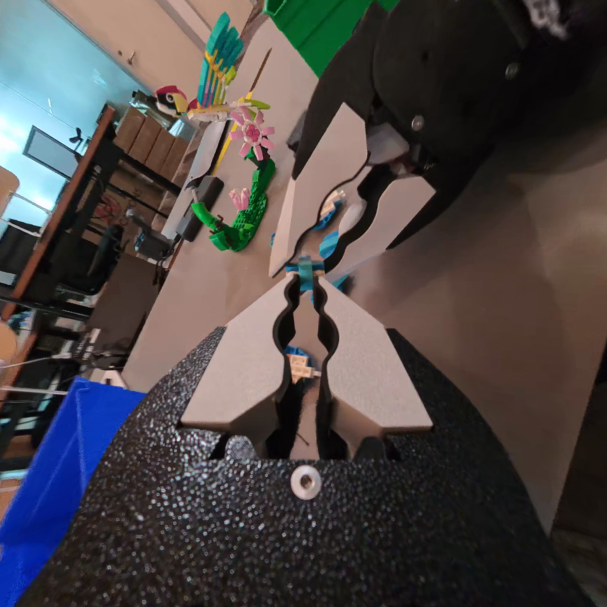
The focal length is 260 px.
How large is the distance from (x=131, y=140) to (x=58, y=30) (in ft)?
3.367

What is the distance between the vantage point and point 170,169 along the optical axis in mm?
3571

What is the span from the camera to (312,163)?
13.2 cm

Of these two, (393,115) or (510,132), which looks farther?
(510,132)

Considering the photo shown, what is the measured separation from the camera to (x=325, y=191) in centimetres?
13.9

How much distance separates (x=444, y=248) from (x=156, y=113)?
461.5cm

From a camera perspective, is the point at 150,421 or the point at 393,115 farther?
the point at 393,115

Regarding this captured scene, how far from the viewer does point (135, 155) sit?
3.269 m

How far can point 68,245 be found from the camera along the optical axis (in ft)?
4.513

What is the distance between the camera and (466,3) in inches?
4.01

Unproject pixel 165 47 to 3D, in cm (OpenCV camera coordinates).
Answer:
(-173.3, -320.0, 322.7)

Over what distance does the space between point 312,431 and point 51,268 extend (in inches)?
70.41

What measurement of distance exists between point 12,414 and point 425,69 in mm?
2139

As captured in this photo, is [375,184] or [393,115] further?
[375,184]

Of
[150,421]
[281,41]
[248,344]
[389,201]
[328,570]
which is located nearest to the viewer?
[328,570]

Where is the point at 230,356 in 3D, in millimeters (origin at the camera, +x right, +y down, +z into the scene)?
(-24, 17, 83)

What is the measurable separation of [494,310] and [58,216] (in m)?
1.787

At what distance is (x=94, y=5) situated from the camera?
9.012 feet

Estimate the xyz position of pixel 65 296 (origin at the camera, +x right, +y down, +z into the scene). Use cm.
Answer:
(-256.0, -7.8, 275.8)

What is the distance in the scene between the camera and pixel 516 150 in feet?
0.568

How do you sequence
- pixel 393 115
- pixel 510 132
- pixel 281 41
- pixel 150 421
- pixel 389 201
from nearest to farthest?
pixel 150 421 → pixel 393 115 → pixel 389 201 → pixel 510 132 → pixel 281 41

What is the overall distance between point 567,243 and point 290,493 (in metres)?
0.187

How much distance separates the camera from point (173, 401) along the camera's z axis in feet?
0.226
